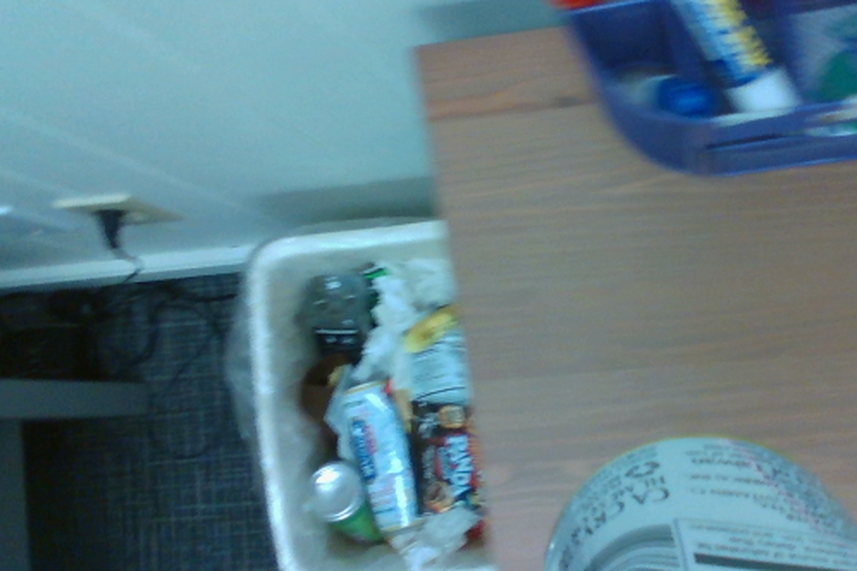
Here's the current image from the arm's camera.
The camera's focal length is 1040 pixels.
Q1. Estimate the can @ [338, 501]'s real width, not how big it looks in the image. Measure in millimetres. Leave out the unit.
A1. 52

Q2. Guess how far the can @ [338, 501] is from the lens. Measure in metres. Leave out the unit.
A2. 1.070

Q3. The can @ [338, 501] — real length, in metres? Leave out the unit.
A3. 0.081

